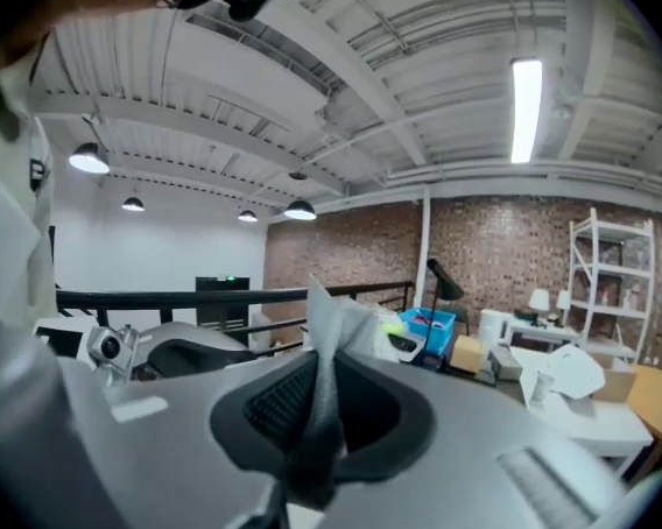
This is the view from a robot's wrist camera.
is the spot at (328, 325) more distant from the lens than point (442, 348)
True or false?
False.
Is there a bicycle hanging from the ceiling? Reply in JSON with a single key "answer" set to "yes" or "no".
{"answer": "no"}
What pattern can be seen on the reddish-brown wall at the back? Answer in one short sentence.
The wall has a pattern of rows of bricks.
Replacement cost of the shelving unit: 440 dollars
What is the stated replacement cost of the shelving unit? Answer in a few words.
440 dollars
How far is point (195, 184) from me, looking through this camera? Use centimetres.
399 cm.
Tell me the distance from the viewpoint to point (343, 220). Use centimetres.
386 cm.
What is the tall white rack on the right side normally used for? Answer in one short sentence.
It is used for storing or displaying things on its shelves.
